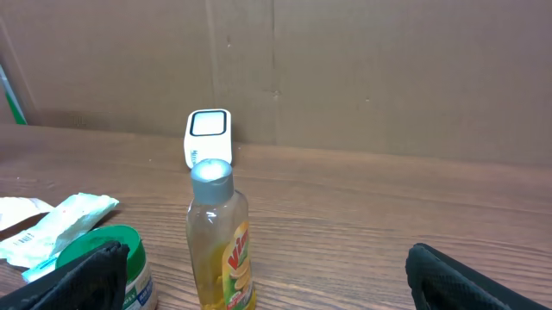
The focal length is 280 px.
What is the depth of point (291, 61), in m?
0.571
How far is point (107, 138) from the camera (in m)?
0.729
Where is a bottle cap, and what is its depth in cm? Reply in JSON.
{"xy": [211, 176], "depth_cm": 20.3}
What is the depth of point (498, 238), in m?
0.363
